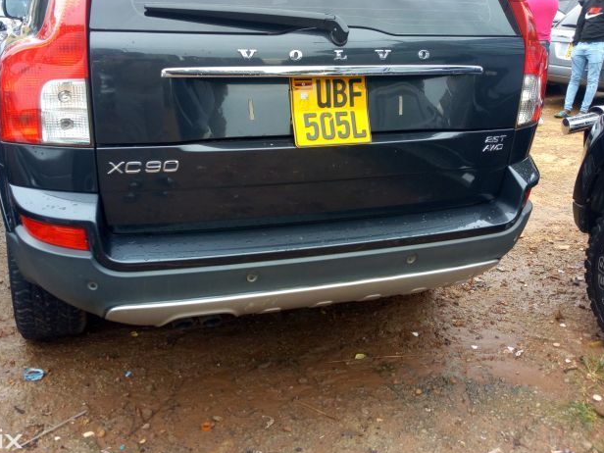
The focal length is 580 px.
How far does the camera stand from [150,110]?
1739 millimetres

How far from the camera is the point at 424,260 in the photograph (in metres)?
2.15

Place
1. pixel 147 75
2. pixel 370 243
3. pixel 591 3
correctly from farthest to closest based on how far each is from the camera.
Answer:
pixel 591 3 → pixel 370 243 → pixel 147 75

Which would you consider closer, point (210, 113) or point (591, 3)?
point (210, 113)

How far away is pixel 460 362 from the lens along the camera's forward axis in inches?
104

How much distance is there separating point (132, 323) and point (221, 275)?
0.34 m

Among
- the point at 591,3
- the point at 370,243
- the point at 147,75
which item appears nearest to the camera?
the point at 147,75

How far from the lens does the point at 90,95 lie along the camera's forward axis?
66.6 inches

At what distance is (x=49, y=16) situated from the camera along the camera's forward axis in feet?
5.64

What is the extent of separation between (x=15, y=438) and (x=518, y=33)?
241cm

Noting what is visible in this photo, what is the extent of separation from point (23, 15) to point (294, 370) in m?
2.74

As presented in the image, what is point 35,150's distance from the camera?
68.2 inches

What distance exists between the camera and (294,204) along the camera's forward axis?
2040mm

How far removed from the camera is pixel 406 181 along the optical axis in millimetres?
2163

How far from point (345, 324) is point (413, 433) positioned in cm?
80

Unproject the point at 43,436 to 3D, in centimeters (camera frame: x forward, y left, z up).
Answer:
(210, 95, -77)

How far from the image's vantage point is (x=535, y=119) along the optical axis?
2395 mm

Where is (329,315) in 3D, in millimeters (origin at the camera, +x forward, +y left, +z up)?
(2994, -142, -456)

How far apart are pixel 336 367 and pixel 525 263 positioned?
5.54ft

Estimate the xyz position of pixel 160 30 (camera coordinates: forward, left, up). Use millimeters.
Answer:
(1724, 432, 597)

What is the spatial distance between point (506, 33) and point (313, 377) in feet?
5.21

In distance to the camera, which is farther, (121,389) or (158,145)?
(121,389)
